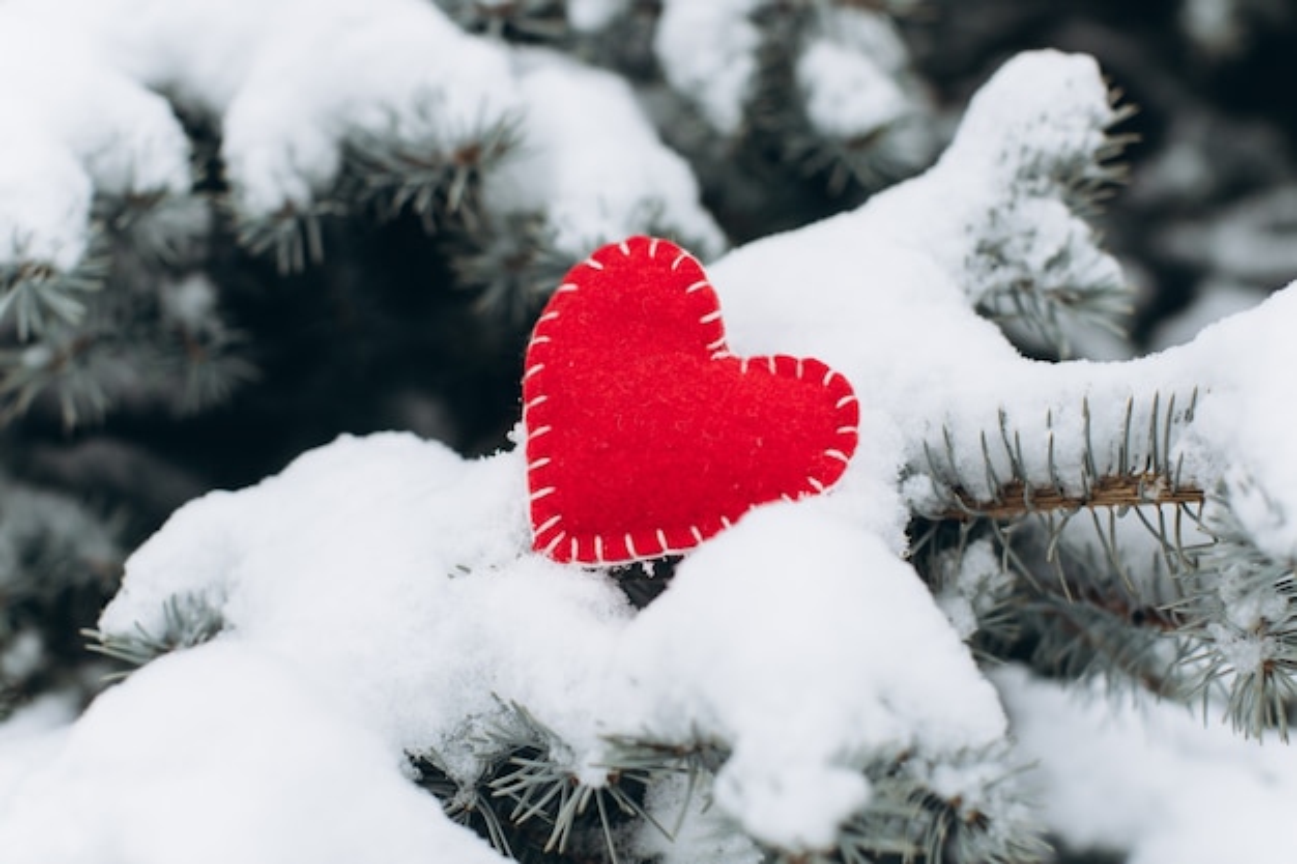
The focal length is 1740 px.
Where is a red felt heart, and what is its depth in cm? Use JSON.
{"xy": [664, 411], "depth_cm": 41.5}
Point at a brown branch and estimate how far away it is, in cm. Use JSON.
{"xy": [1061, 500], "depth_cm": 40.8}
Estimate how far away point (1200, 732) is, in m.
0.60
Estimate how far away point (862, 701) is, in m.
0.35
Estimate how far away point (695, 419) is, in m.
0.41
